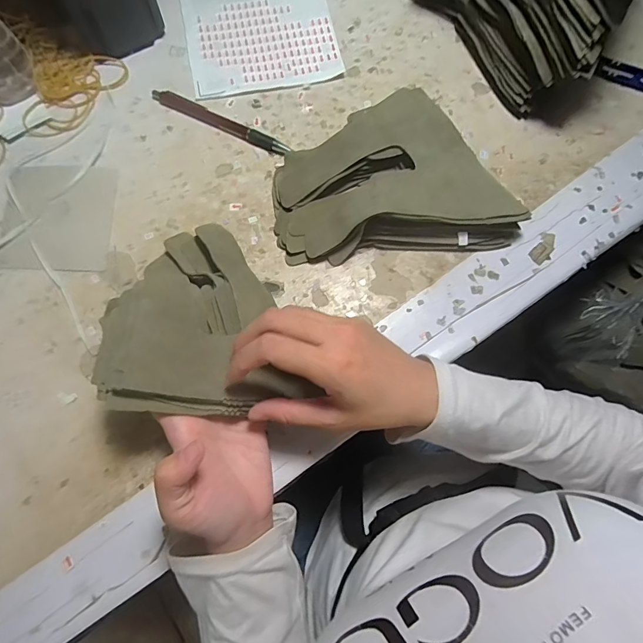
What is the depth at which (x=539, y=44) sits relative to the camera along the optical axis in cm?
33.7

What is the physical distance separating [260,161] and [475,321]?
241mm

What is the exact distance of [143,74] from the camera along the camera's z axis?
39.7cm

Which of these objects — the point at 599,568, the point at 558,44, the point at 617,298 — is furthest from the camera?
the point at 617,298

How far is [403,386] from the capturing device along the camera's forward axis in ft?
0.84

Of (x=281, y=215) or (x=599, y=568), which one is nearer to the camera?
(x=599, y=568)

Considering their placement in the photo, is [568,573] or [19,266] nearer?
[568,573]

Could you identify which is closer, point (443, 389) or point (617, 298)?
point (443, 389)

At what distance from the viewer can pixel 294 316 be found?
0.844ft

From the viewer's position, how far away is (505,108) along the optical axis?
1.295ft

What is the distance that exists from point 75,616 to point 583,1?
57.0 cm

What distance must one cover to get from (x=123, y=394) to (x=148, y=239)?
0.16 m

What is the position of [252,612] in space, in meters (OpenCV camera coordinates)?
(-0.047, 0.197, 0.278)

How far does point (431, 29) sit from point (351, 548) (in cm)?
51.0

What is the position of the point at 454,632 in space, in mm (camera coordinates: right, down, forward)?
(61, 144, 190)

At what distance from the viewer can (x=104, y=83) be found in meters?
0.39

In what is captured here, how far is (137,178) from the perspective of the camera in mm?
371

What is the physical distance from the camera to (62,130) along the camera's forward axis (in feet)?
1.25

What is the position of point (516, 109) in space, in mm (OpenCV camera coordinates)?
(184, -199, 386)

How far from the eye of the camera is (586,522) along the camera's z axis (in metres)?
0.20

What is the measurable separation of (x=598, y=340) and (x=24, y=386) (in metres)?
0.59

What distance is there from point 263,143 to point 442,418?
0.946 feet

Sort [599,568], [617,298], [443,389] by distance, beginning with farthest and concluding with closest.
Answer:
[617,298] → [443,389] → [599,568]
